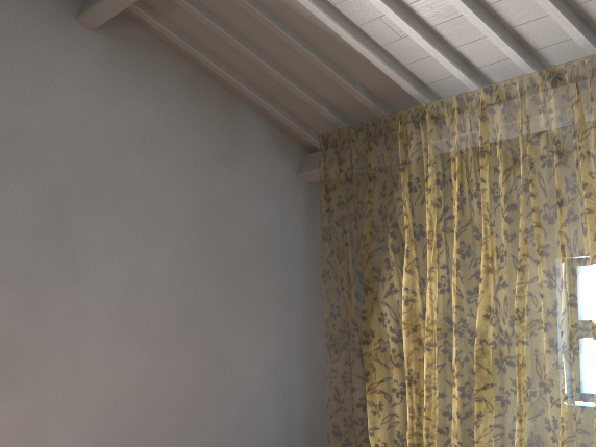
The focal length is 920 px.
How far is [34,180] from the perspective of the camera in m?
5.94

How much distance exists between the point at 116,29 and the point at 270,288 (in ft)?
7.05

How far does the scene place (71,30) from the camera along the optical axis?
6194 mm

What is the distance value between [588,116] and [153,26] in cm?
837

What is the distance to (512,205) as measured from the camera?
14.6m

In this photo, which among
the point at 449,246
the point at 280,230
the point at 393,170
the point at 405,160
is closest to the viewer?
the point at 280,230

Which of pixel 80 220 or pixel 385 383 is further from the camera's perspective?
pixel 385 383

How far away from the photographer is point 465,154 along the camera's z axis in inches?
576

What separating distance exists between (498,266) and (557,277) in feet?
2.89

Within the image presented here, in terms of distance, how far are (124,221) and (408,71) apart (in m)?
2.14

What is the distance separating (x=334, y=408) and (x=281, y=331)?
10.5 metres

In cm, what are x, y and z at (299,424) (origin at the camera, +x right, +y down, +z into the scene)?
(1, 152, 694)

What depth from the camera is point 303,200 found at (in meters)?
7.17

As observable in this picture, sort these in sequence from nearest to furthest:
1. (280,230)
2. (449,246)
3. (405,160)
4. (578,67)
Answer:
(280,230) < (578,67) < (449,246) < (405,160)

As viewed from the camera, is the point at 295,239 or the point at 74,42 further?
the point at 295,239

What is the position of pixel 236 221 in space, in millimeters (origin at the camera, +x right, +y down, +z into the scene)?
(-455, -14, 6794)

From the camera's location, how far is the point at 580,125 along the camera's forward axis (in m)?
20.2

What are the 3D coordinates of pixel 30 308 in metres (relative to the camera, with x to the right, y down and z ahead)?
(-1.69, 0.54, 5.84)

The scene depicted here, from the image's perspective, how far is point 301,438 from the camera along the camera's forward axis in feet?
22.8

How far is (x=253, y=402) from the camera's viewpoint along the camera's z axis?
6724 millimetres

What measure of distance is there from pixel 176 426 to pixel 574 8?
12.2 feet

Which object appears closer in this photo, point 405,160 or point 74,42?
point 74,42

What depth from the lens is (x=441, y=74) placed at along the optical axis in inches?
224
